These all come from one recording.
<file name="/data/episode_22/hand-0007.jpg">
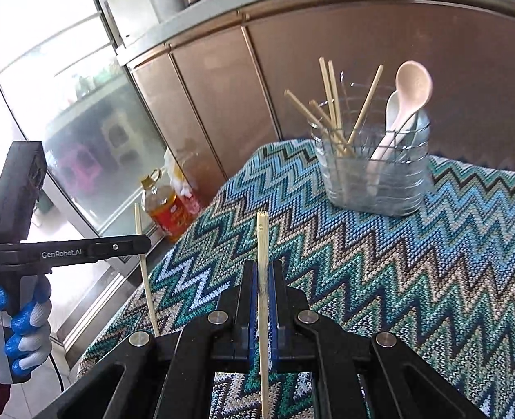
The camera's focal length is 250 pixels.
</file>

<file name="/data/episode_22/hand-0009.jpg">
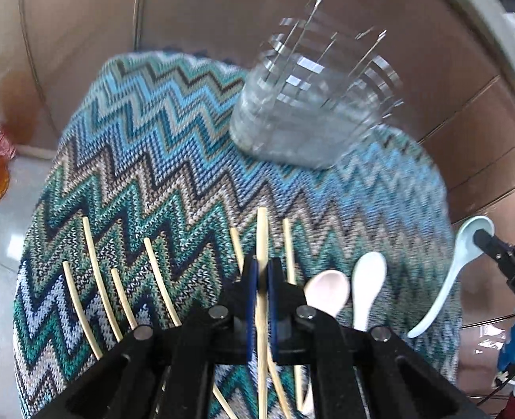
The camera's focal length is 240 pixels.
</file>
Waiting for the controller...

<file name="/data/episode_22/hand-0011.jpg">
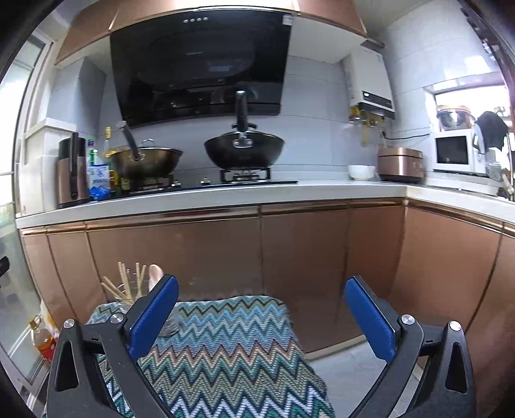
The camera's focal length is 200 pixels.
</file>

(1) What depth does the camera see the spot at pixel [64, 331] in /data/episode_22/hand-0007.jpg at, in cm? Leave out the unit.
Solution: 90.8
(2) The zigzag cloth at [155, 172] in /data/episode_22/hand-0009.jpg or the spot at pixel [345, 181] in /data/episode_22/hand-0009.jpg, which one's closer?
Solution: zigzag cloth at [155, 172] in /data/episode_22/hand-0009.jpg
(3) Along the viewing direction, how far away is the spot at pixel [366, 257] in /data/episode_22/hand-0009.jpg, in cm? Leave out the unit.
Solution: 24.1
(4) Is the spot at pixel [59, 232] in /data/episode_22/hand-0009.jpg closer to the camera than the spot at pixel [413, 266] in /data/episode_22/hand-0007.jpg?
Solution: Yes
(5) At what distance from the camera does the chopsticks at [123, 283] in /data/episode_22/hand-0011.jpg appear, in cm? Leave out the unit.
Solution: 39.7
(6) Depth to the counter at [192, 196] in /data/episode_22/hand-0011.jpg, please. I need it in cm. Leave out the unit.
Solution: 49.0
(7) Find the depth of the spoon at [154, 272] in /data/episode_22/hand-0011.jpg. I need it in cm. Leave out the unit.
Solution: 39.7
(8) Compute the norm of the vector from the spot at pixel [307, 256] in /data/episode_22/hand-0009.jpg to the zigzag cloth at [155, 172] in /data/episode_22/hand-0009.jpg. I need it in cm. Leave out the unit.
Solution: 17.0
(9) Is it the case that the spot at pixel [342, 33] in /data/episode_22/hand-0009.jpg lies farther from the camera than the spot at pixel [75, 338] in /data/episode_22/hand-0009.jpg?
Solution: Yes
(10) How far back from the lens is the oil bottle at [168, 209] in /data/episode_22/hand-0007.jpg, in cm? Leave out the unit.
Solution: 95.2
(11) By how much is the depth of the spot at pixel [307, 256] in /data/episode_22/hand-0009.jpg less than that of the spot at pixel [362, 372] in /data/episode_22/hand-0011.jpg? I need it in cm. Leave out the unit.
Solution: 37.4
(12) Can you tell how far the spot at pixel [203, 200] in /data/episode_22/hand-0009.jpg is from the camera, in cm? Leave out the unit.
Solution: 22.3
